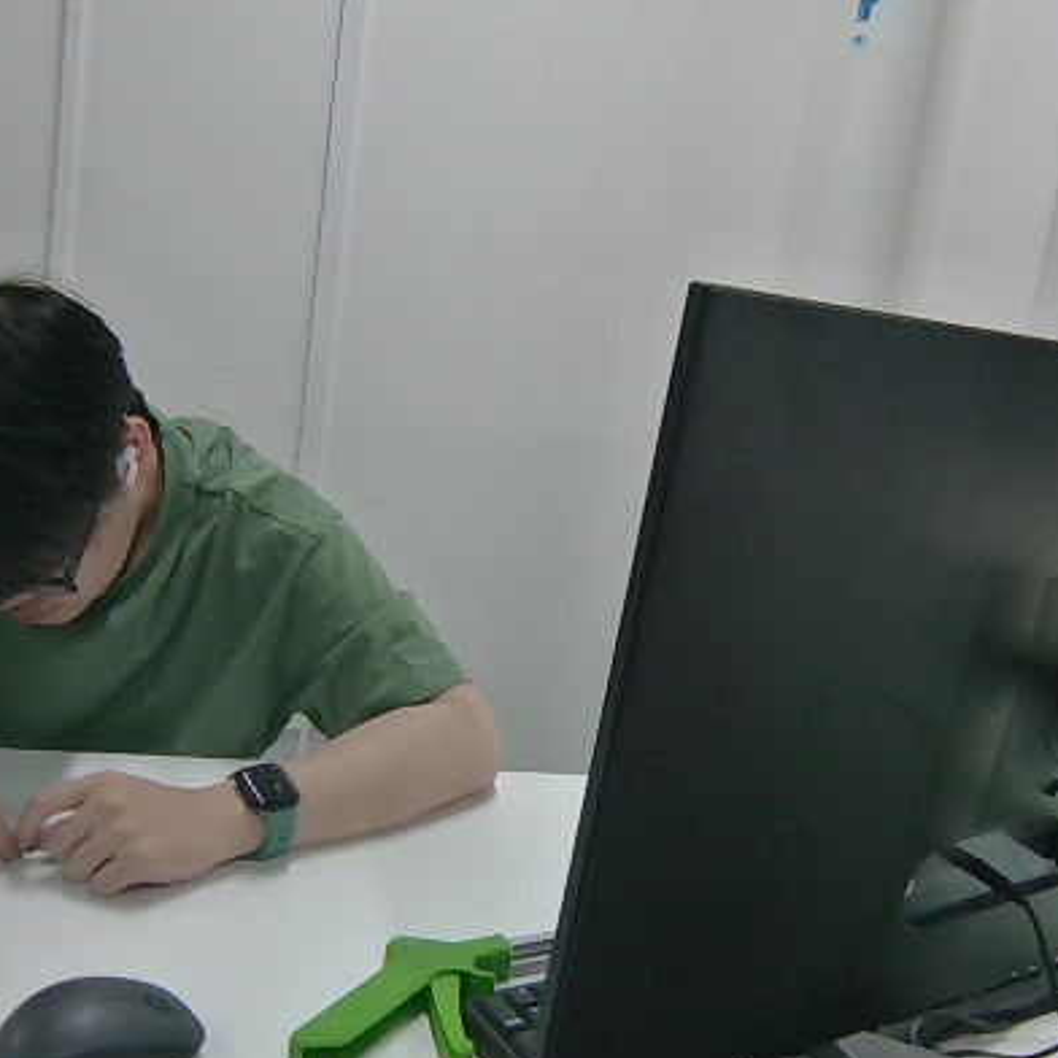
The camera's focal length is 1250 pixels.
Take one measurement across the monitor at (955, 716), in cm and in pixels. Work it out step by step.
True size ≈ 31.6 cm
Endpoints: (894, 1017), (1034, 338)
Size in the image = √((1034 − 894)² + (1017 − 338)²) = 693 px
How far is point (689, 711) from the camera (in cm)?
44.6
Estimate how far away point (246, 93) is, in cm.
204.5
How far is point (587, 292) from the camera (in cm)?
226.6
